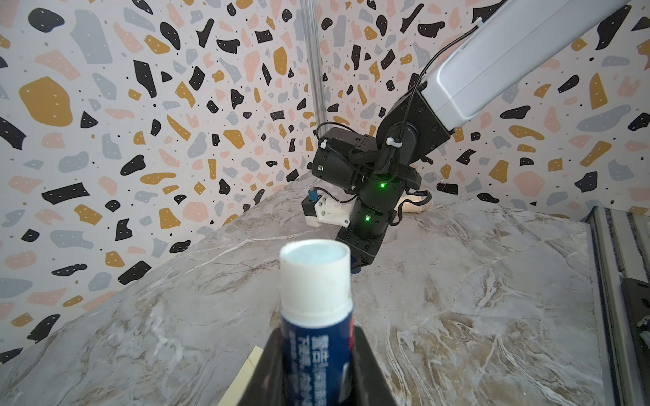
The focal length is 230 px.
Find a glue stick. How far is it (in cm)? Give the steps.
Position in the image: (315, 261)
Endpoints: (280, 323), (352, 322)
Size in pixels = sqrt((352 - 280)^2 + (323 - 322)^2) = 72 px
Real size: about 2.3 cm
Depth = focal length * real size / size in pixels = 230 * 2.3 / 72 = 7.3 cm
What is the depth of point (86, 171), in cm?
41.3
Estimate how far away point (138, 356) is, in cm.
35.7
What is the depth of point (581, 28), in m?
0.165
